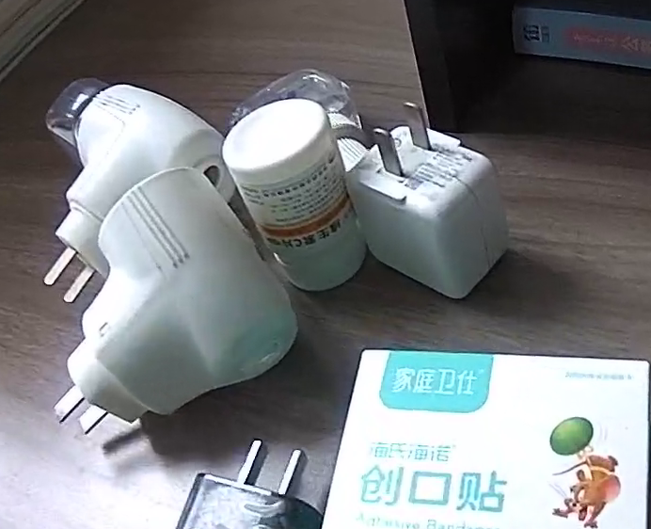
**Question:** For this image, determine the depth of the white charger located at x=427, y=217.
**Answer:** 18.7 cm

**Question:** Please verify whether the lens is less than 10 cm from the point at x=546, y=49. True or false?
**Answer:** false

**Question:** Now determine: the point at x=436, y=418 or the pill bottle located at x=295, y=194, which is farther from the camera?
**Answer:** the pill bottle located at x=295, y=194

